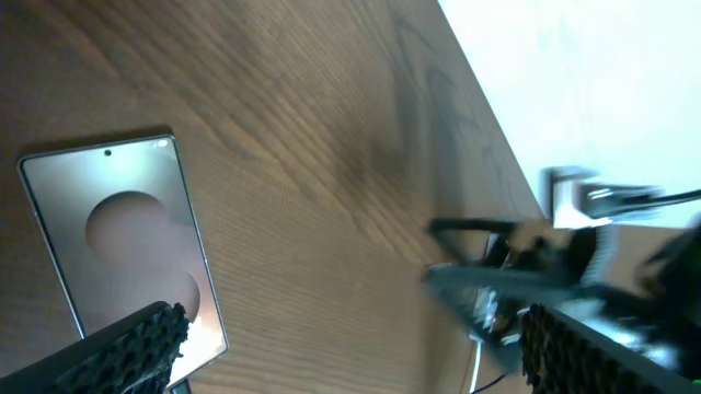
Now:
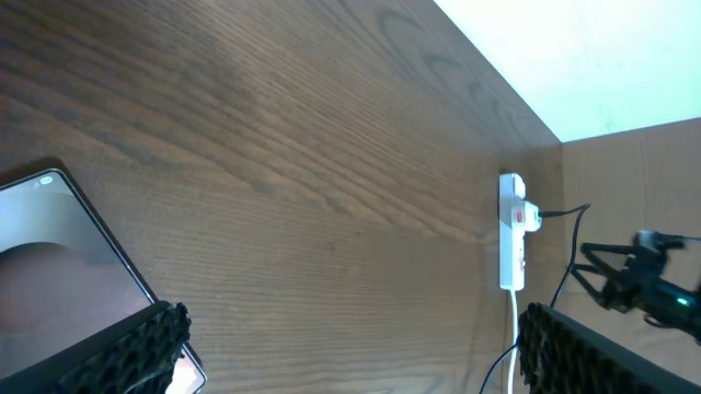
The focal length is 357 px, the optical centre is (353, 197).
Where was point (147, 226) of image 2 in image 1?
[216, 201]
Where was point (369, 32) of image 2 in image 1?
[418, 83]
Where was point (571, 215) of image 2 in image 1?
hidden
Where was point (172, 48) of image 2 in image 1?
[272, 59]
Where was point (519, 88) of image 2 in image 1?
[522, 161]
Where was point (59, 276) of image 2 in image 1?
[148, 225]
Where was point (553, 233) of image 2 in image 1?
hidden
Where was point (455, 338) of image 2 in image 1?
[422, 373]
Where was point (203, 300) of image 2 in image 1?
[240, 278]
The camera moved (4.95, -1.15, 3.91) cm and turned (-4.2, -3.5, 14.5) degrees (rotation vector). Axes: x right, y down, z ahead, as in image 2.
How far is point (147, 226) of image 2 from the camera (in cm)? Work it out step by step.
Match in image 1: (216, 201)
Lens distortion: small
Corrected for the turn = (216, 201) rotated by (4.2, 3.5, -14.5) degrees = (242, 206)
Disparity in x = 242 - 147 = 95 px
Pixels from centre = 242 - 353 = -111 px
Depth = (focal length * move right - pixels from centre * move ahead) / disparity = (357 * 4.95 - (-111) * 3.91) / 95 = (1767.15 - (-434.01)) / 95 = 2201.16 / 95 = 23.2 cm
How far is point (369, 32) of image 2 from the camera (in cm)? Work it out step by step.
Match in image 1: (418, 83)
Lens distortion: small
Corrected for the turn = (418, 83) rotated by (4.2, 3.5, -14.5) degrees = (407, 36)
Disparity in x = 407 - 369 = 38 px
Pixels from centre = 407 - 353 = 54 px
Depth = (focal length * move right - pixels from centre * move ahead) / disparity = (357 * 4.95 - 54 * 3.91) / 38 = (1767.15 - 211.14) / 38 = 1556.01 / 38 = 40.9 cm
